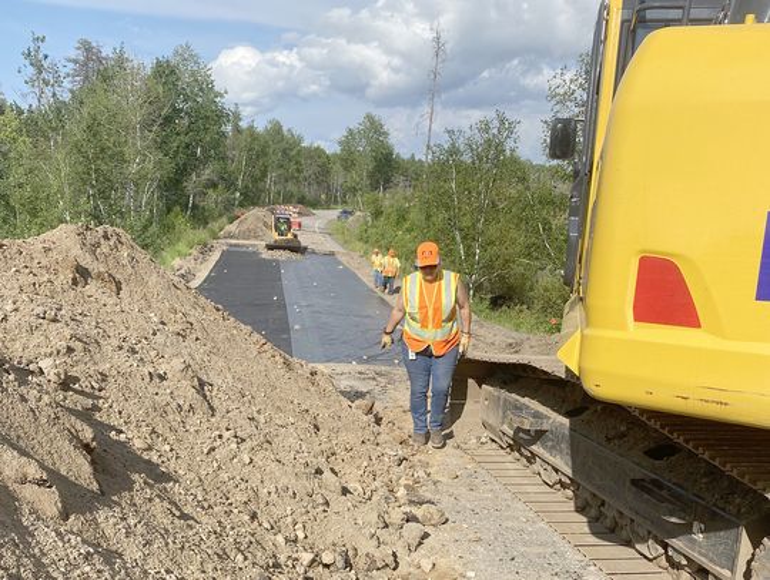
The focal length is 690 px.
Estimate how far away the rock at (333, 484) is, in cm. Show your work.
Edges: (323, 469), (341, 495)
Physical span ≈ 20.1 cm
Apparent span = √((341 − 323)² + (495 − 469)²) = 32 px
Depth = focal length × physical span ÷ apparent span = 690 × 20.1 ÷ 32 = 433.4 cm
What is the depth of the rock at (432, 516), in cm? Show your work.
Edges: (415, 515), (446, 515)
Physical span ≈ 19.9 cm
Apparent span = 446 − 415 = 31 px
Depth = focal length × physical span ÷ apparent span = 690 × 19.9 ÷ 31 = 442.9 cm
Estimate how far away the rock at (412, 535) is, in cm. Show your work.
Edges: (413, 522), (413, 551)
Physical span ≈ 17.5 cm
Apparent span = 551 − 522 = 29 px
Depth = focal length × physical span ÷ apparent span = 690 × 17.5 ÷ 29 = 416.4 cm
